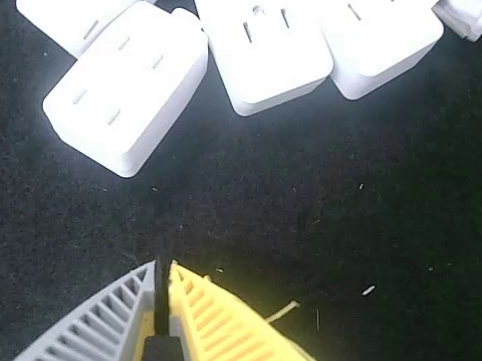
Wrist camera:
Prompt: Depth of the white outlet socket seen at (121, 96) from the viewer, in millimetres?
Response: 127 mm.

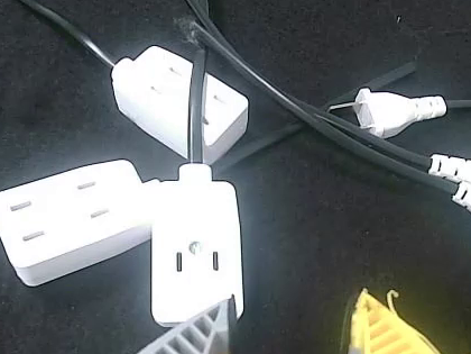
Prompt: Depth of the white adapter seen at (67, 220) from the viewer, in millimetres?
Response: 170 mm.

